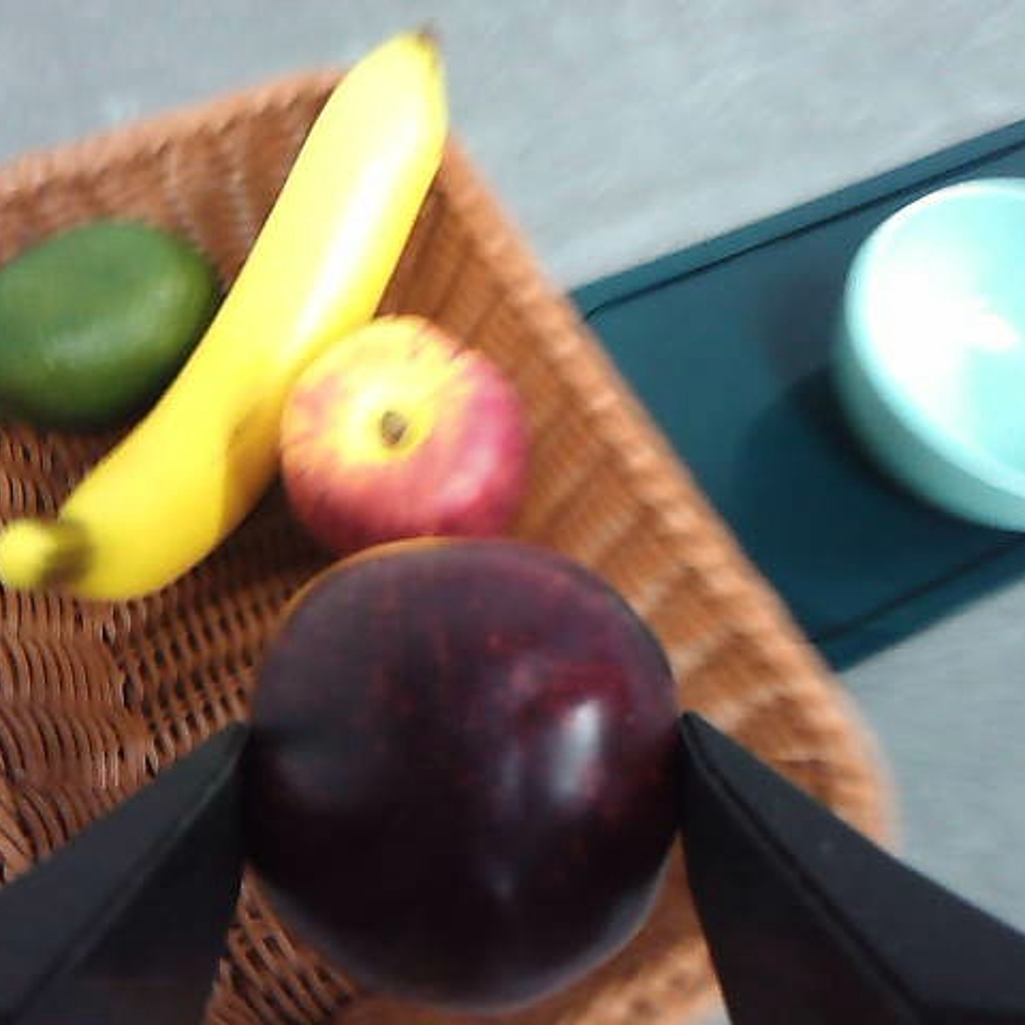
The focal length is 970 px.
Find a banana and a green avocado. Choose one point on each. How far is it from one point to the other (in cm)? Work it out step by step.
Banana: pixel (250, 351), depth ~ 28.3 cm
Green avocado: pixel (82, 319), depth ~ 28.4 cm
Gap across the image ~ 5.0 cm
Depth gap = 28.4 - 28.3 = 0.1 cm
Total distance = sqrt(gap across the image**2 + depth gap**2) = sqrt(5.0**2 + 0.1**2) = 5.0 cm
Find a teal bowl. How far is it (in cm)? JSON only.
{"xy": [991, 351], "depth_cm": 36.2}
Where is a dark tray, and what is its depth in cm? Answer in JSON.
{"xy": [727, 460], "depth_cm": 34.0}
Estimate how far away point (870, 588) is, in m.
0.321
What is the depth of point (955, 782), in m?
0.297
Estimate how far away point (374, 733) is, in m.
0.103
